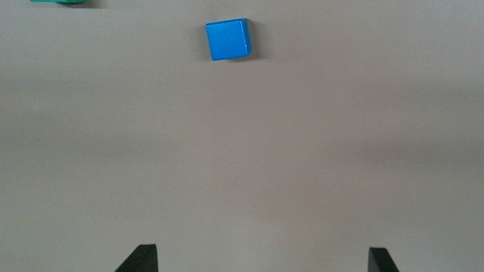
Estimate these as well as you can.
To grab the small solid blue cube located at x=229, y=42, do I steer left or right?
Hmm, left.
Does the TCP fall short of the small solid blue cube located at x=229, y=42 after 0.7 m along its heading? Return a boolean.
false
